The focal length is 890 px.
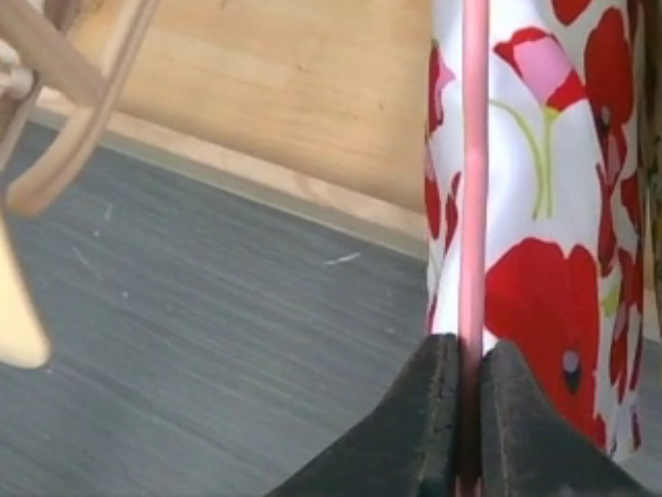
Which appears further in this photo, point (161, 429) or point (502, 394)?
point (161, 429)

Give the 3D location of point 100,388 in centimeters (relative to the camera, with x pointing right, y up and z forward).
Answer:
(-15.4, -9.6, 64.4)

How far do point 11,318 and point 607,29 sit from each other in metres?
0.151

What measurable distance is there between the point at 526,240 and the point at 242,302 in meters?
0.453

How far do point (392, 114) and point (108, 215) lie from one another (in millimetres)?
223

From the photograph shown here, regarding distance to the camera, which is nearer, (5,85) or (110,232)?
(5,85)

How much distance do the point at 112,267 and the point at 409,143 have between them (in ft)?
0.759

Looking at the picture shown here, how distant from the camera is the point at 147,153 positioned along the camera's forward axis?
0.665 metres

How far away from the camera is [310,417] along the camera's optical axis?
1.922ft

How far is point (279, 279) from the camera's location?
62.5 centimetres

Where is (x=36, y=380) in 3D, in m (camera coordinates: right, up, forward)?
(-0.201, -0.092, 0.663)

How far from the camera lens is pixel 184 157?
620mm

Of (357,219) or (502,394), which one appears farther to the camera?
(357,219)

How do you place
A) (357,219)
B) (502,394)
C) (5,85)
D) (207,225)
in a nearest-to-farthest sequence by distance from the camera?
(502,394) < (5,85) < (357,219) < (207,225)

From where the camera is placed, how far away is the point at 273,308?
619 mm

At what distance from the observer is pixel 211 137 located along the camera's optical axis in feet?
2.204

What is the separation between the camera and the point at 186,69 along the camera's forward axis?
0.699 m

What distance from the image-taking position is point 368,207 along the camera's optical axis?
1.842 feet

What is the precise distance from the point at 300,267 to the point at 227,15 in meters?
0.215

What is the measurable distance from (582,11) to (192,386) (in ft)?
1.518

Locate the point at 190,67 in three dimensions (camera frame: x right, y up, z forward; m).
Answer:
(-0.102, 0.137, 0.698)

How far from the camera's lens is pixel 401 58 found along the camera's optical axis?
2.107 feet

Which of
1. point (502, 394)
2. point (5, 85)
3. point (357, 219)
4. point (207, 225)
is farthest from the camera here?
point (207, 225)
